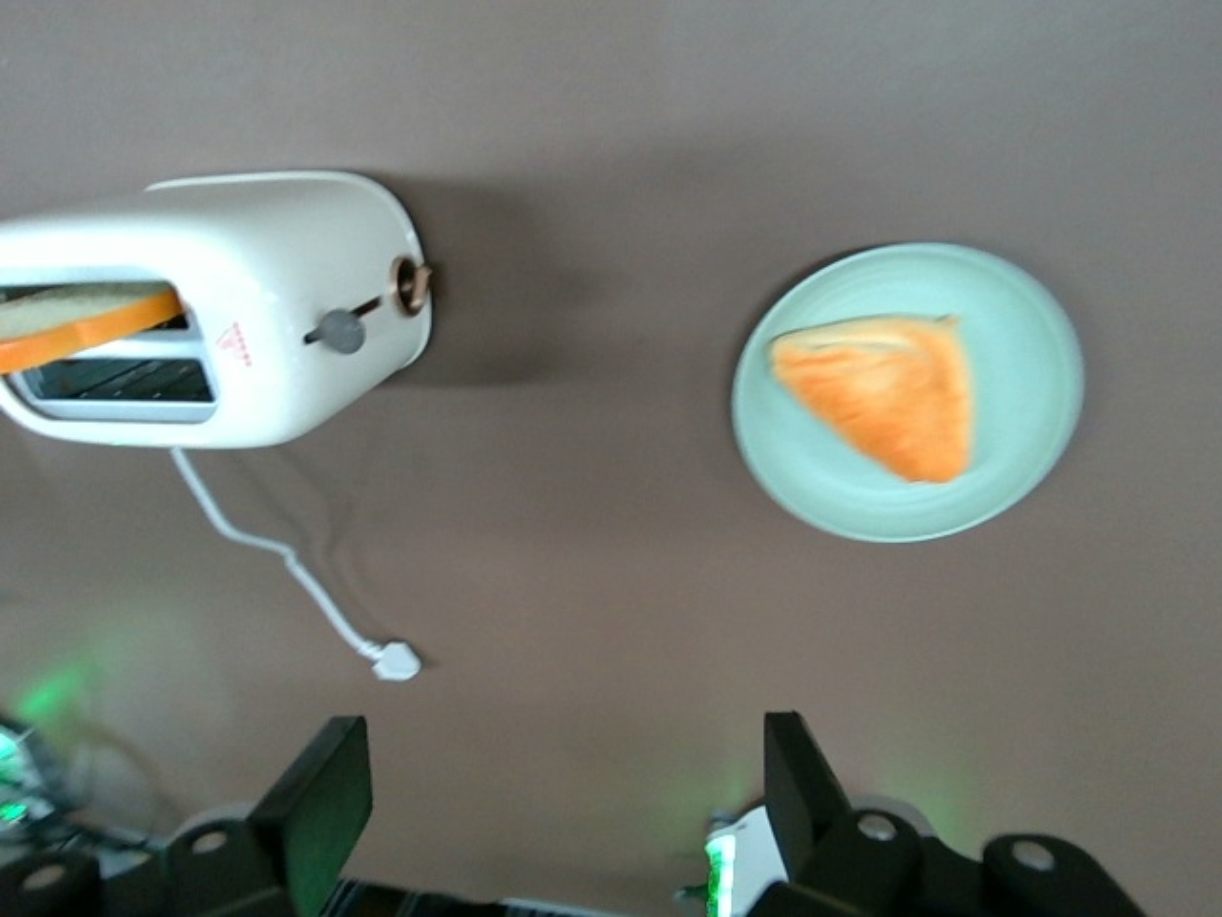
After mirroring the image horizontally, which of the two has the smaller x coordinate, the triangular pastry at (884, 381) or the white toaster? Answer: the triangular pastry
Which would be easier to squeeze onto a nearly full shelf, the pale green plate at (1024, 354) or the triangular pastry? Answer: the triangular pastry
Asked to hand over the left-hand one of the two as seen in the picture, which would you give, the triangular pastry or the white toaster? Answer: the white toaster
If the pale green plate at (1024, 354) and the triangular pastry were each packed in a box cut exactly to size, which box would the triangular pastry go into, the smaller box or the bigger box? Answer: the smaller box
